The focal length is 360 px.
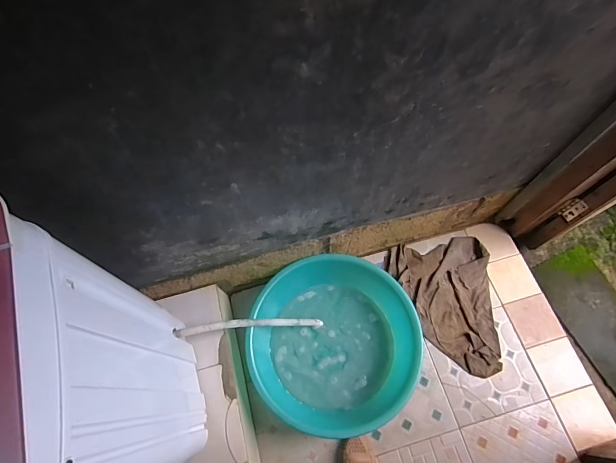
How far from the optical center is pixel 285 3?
40.2cm

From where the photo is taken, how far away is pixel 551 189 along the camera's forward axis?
3.651 ft

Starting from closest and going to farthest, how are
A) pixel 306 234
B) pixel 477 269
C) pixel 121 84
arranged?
1. pixel 121 84
2. pixel 306 234
3. pixel 477 269

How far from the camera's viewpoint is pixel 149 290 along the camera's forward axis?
1.053 meters

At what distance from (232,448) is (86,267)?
65.9cm

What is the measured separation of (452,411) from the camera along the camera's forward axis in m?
1.122

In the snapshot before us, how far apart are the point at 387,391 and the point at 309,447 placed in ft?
0.962

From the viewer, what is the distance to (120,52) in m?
0.397

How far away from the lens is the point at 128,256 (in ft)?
2.652

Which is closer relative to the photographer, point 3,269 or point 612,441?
point 3,269

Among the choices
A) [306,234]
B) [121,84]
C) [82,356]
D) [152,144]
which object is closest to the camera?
[121,84]

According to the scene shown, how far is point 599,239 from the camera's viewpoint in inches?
58.60

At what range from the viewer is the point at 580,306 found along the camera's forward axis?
4.476 feet

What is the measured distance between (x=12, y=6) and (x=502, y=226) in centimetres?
145.6

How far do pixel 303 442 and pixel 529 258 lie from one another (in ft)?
3.610

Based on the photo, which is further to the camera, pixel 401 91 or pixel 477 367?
pixel 477 367

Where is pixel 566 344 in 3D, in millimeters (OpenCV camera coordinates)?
(850, 371, 1173)

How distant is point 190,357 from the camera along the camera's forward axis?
3.192 feet

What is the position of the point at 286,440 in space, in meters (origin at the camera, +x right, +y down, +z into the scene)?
(-0.066, 0.638, 1.087)

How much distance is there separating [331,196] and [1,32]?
2.038ft

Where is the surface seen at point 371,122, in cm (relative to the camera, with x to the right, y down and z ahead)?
(11.4, -19.6, 64.3)

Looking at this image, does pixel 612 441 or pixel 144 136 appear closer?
pixel 144 136

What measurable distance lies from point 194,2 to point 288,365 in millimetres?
1035
